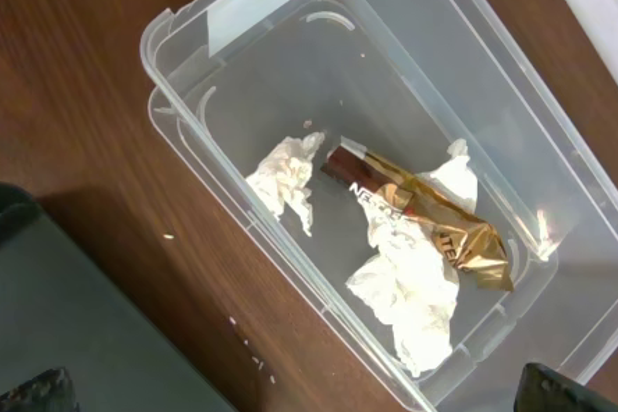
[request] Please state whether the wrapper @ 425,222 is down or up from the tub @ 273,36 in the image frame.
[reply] Down.
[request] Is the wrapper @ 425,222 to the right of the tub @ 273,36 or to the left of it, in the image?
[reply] Right.
